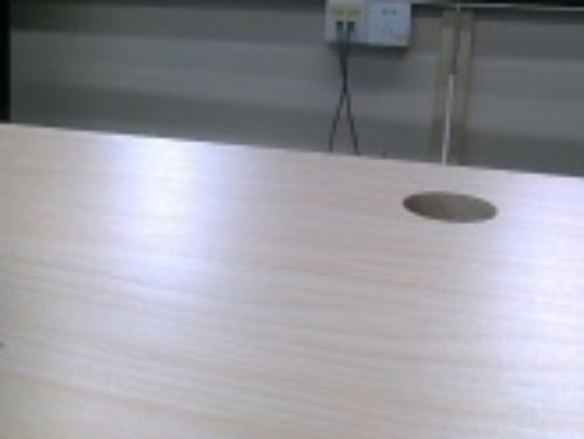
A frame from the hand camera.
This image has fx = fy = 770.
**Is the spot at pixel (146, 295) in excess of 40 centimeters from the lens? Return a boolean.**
false

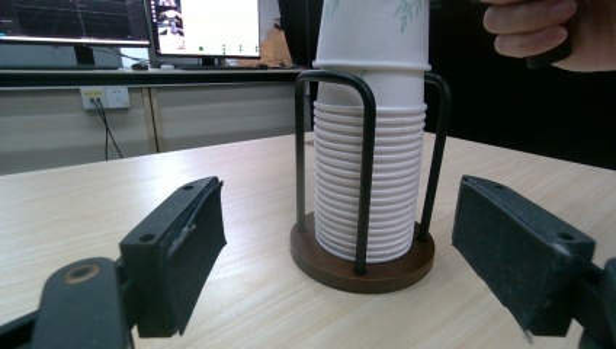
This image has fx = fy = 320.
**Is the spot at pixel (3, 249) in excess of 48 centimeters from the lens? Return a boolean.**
false

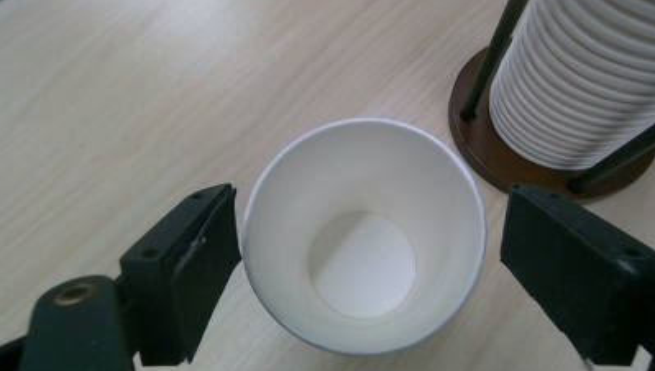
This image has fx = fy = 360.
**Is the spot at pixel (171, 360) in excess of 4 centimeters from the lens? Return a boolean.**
true

